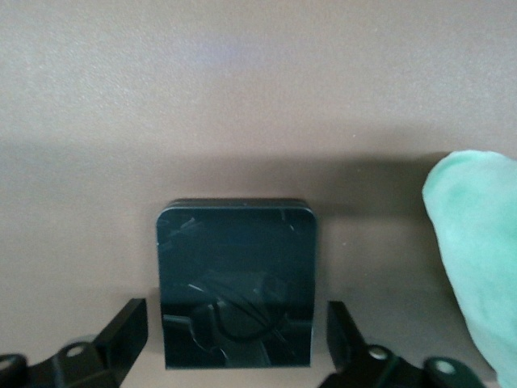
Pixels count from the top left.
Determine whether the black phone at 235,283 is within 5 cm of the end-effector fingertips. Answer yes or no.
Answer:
yes
